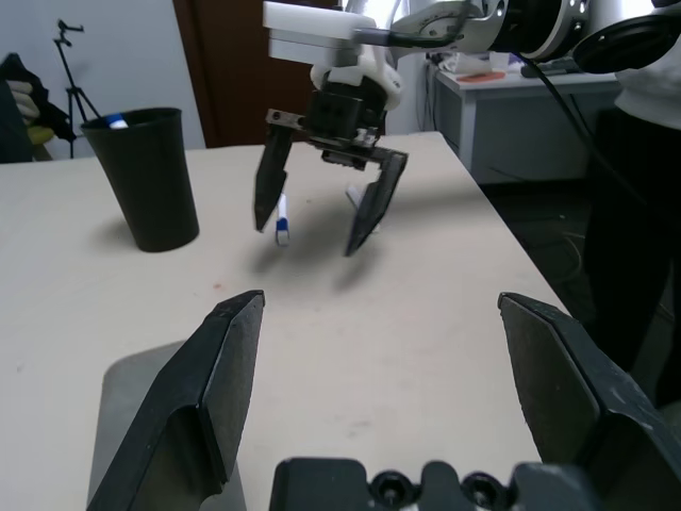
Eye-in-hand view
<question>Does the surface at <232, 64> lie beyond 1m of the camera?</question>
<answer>Yes.</answer>
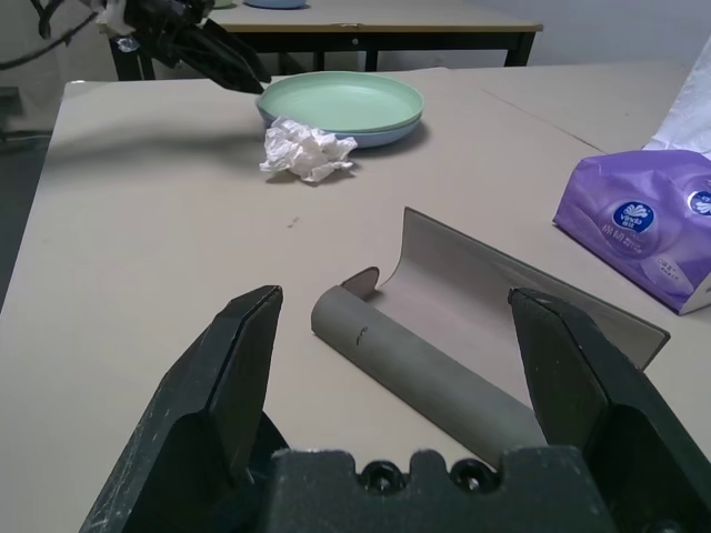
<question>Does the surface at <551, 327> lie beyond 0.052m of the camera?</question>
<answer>Yes.</answer>
